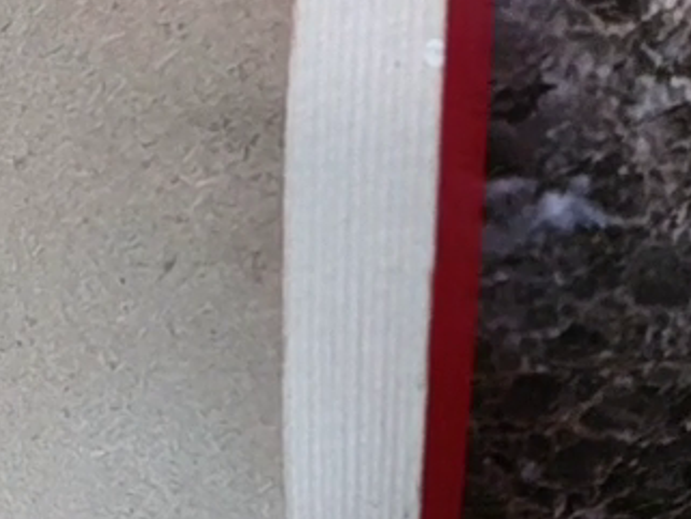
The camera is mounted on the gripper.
> Give the depth of the surface at [382, 108] relative to the camera. [cm]
approximately 7.9 centimetres
> The surface at [502, 502] is how far from the camera in cm?
approximately 8.8 centimetres
> What distance is the surface at [655, 132] from the camera at in cm?
approximately 7.6 centimetres
